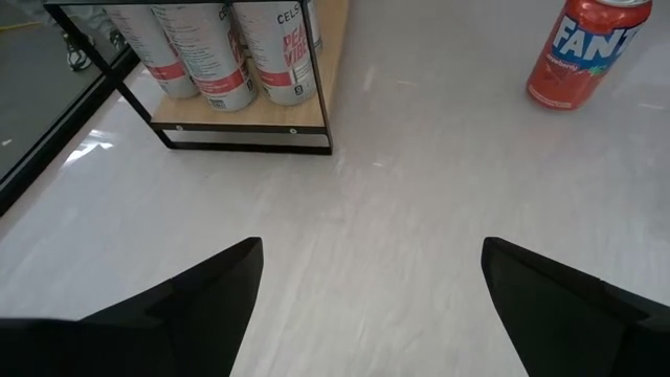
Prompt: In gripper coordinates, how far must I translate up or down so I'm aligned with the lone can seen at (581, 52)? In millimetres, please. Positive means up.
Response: 70

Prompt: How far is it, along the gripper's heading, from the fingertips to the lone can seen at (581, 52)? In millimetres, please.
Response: 238

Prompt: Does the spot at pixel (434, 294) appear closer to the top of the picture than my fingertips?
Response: no

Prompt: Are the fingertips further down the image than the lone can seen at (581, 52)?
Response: yes

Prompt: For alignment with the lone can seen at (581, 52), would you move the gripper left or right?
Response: right

